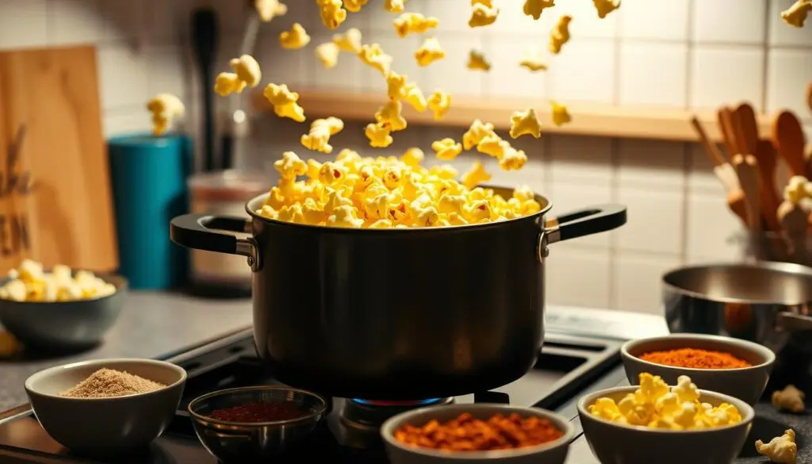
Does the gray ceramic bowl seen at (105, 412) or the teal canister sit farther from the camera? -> The teal canister.
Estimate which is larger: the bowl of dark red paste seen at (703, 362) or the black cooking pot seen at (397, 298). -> The black cooking pot.
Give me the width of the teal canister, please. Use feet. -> 0.3 feet.
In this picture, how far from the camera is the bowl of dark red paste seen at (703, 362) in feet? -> 4.7 feet.
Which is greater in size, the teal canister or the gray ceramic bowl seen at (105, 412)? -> The teal canister.
